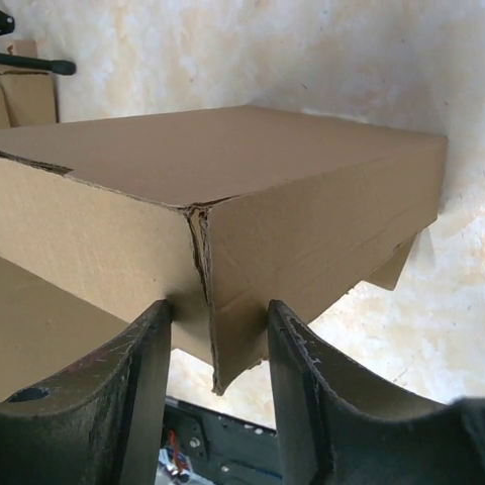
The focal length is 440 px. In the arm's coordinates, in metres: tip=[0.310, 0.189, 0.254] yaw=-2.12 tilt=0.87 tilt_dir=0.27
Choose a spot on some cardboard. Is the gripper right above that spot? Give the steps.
Cardboard: at (223, 209)
Going straight down, the gripper lands at: (220, 305)
Gap right in the image ≈ 0.009 m
Gap up in the image ≈ 0.036 m
Image right, in the arm's axes = (cos(yaw), sin(yaw)) = (cos(-2.12), sin(-2.12)) = (-0.522, -0.853)
Image up, in the arm's axes = (-sin(yaw), cos(yaw)) = (0.853, -0.522)
Move = gap right · image right + gap up · image up = 0.009 · (-0.522, -0.853) + 0.036 · (0.853, -0.522) = (0.026, -0.026) m
New position = tip + move = (0.310, 0.189) + (0.026, -0.026) = (0.336, 0.163) m
Distance to move = √(0.026² + (-0.026)²) = 0.037 m
Lined up (within 0.02 m)? 0.037 ≥ 0.02, so no
